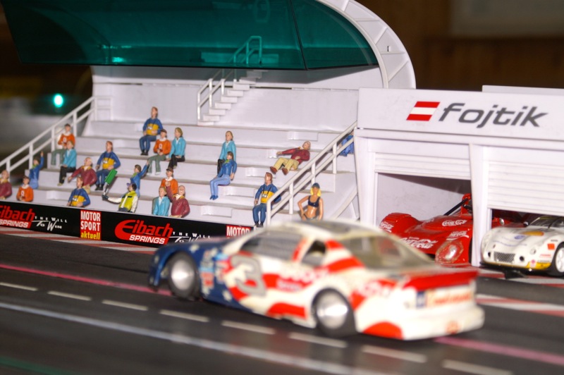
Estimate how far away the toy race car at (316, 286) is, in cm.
83.0
